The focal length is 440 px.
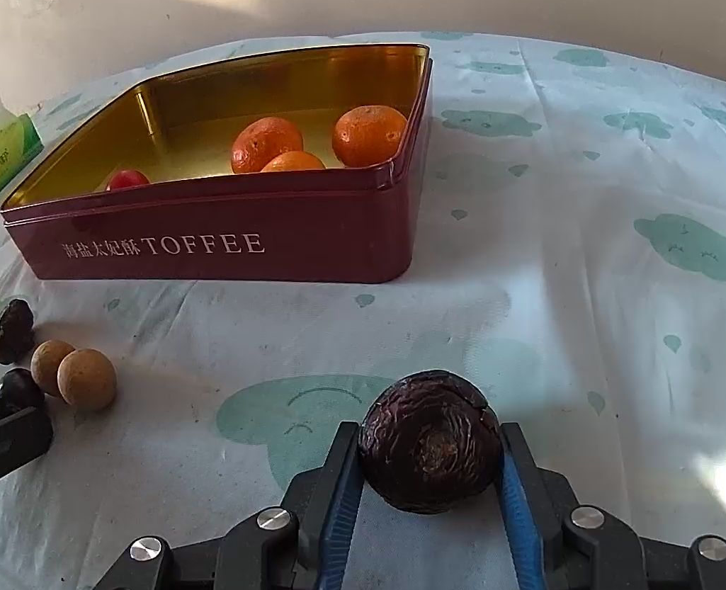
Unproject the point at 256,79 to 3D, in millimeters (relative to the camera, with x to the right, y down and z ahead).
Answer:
(-83, -159, 291)

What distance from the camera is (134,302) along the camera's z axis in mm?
185

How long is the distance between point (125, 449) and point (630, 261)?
0.219m

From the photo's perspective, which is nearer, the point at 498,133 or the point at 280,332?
the point at 280,332

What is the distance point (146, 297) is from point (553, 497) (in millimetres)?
182

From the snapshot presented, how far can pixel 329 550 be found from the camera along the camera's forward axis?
0.235 ft

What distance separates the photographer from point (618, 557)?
0.181 ft

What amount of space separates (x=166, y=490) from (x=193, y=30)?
2.524 ft

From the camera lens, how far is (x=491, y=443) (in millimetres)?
100

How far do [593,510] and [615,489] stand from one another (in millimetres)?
46

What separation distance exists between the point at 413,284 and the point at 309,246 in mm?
43

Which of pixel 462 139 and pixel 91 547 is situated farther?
pixel 462 139

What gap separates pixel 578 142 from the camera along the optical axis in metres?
0.241

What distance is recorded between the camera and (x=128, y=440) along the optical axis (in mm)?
137

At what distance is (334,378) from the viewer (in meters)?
0.145

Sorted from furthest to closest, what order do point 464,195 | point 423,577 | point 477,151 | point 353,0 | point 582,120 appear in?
1. point 353,0
2. point 582,120
3. point 477,151
4. point 464,195
5. point 423,577

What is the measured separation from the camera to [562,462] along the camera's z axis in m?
0.112

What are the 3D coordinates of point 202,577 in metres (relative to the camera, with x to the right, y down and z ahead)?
(-0.032, 0.051, 0.065)

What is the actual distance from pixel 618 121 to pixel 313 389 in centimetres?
28.6

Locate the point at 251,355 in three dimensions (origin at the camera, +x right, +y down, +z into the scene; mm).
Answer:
(-41, 22, 156)

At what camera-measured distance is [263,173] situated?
5.72 inches

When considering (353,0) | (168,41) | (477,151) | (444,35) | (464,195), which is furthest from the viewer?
(168,41)

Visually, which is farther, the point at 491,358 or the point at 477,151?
the point at 477,151
